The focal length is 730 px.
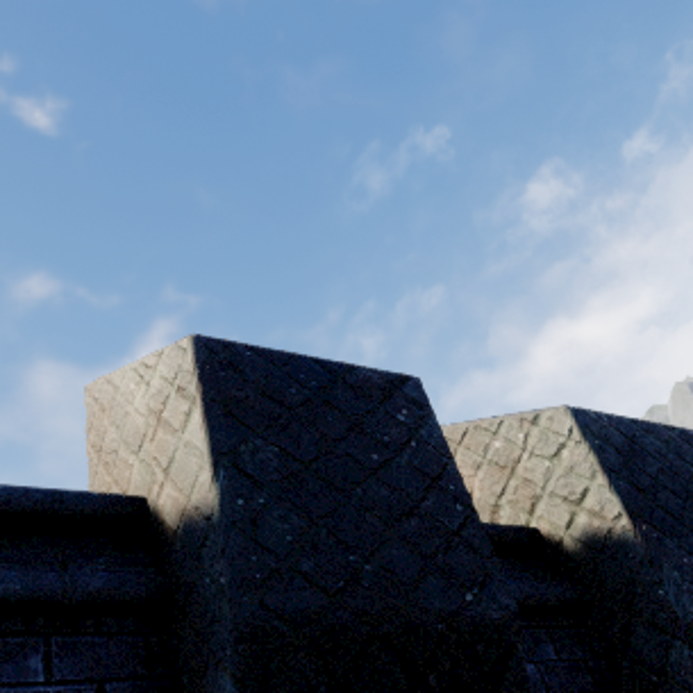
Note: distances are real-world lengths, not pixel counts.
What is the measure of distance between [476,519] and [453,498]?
127 mm

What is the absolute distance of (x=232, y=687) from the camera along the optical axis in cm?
245

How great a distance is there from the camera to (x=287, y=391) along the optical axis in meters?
3.25

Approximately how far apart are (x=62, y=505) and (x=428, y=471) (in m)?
1.62

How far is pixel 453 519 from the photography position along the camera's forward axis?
341 cm

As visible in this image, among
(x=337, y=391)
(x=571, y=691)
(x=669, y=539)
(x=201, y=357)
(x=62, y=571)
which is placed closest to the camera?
(x=62, y=571)

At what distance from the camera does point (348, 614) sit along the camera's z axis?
277cm

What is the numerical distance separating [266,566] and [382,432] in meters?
1.00

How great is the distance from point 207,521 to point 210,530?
4 centimetres

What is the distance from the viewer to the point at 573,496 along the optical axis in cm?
455

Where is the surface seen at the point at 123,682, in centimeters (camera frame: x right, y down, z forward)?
(-80, 118, 264)

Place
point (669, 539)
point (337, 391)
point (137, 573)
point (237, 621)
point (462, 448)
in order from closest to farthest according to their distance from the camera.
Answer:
point (237, 621), point (137, 573), point (337, 391), point (669, 539), point (462, 448)

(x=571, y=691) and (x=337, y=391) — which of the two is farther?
(x=571, y=691)

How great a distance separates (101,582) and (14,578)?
32 centimetres

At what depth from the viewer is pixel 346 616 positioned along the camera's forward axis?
2.77 m

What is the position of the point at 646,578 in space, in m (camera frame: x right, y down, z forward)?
(1.44, 1.13, 4.19)

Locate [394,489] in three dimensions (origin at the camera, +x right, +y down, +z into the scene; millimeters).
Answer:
(170, 595, 3297)

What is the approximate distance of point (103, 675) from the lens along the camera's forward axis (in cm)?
261

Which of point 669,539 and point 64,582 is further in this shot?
point 669,539

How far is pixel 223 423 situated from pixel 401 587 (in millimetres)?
902

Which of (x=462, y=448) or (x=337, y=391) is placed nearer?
(x=337, y=391)

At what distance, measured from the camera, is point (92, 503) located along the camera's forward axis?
2.96m

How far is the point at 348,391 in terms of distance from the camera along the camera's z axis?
351 cm
